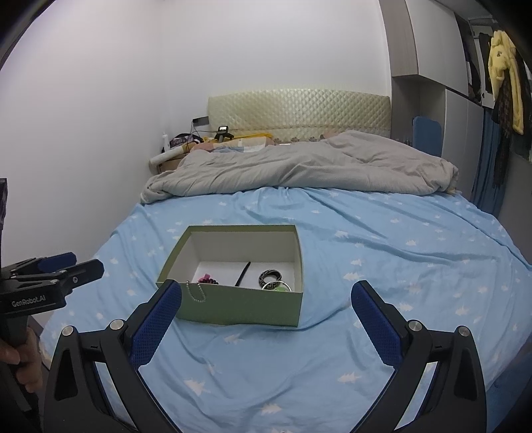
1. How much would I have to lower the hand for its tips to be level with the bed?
~22.8 cm
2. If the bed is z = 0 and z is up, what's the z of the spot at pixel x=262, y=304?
~6.7 cm
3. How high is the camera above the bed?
~32.8 cm
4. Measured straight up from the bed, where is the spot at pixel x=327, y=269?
~0.0 cm
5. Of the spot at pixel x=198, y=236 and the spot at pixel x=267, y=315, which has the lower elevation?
The spot at pixel x=267, y=315
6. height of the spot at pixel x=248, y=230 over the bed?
~9.0 cm
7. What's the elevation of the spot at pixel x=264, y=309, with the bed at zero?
~5.6 cm
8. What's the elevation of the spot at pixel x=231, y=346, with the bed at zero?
~0.0 cm
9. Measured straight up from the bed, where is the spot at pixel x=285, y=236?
~7.2 cm
